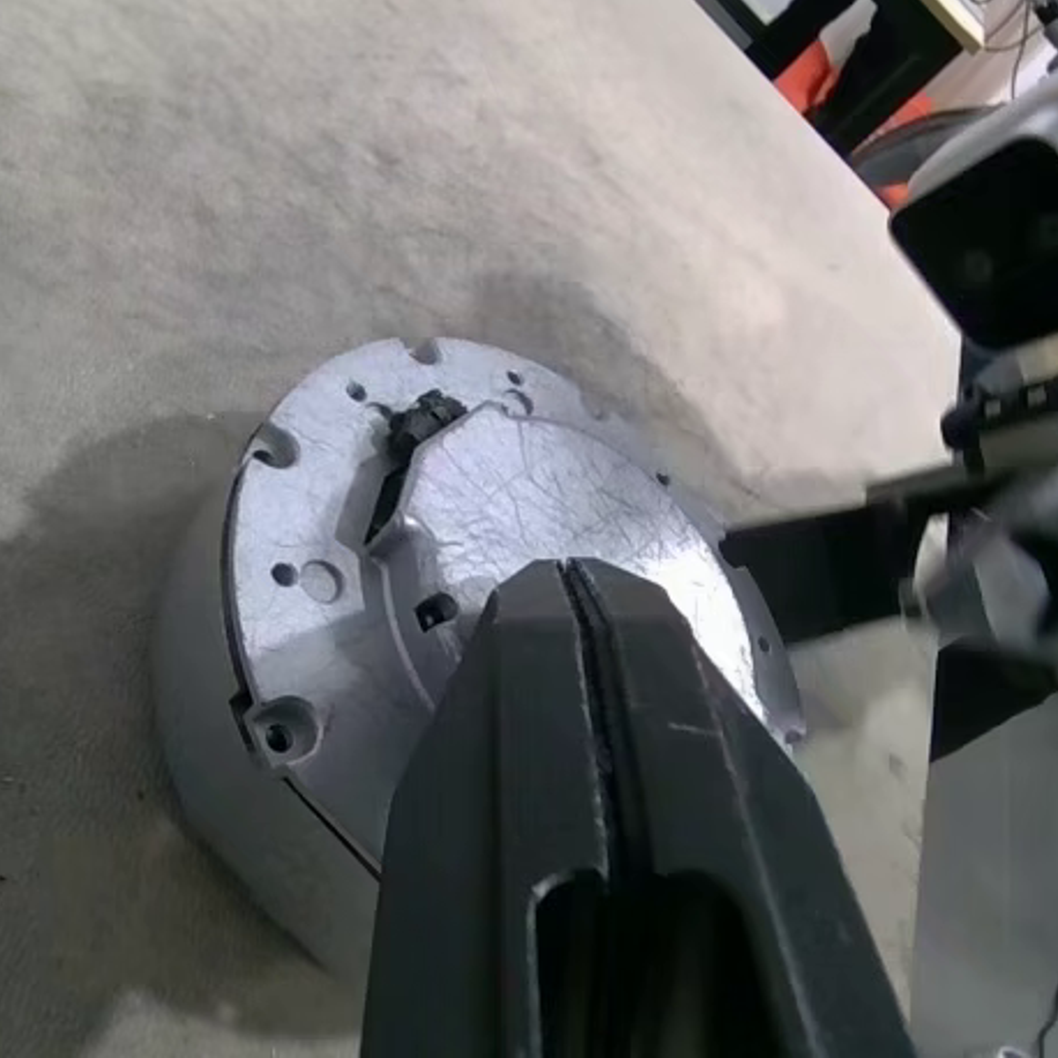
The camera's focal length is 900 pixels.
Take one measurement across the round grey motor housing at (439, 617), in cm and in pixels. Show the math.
Actual size ≈ 8.4 cm
Opposite edges: (169, 768), (673, 488)
Size in pixels = √((673 - 169)² + (768 - 488)²) = 577 px
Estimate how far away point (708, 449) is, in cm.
25.2
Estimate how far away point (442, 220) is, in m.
0.225
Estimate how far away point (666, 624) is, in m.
0.076
